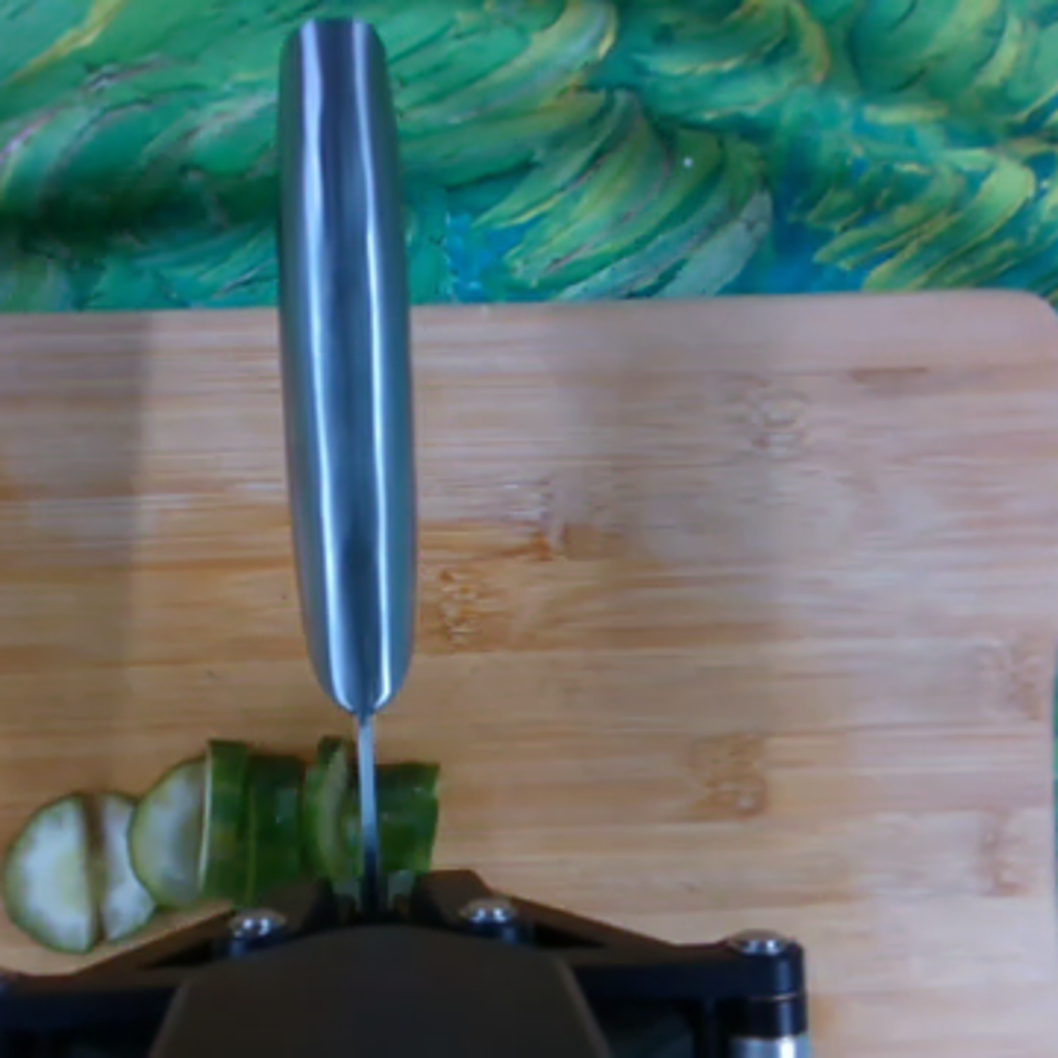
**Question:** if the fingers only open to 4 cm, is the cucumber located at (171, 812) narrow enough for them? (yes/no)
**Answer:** yes

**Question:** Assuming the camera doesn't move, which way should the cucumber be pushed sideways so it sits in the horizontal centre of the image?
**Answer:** right

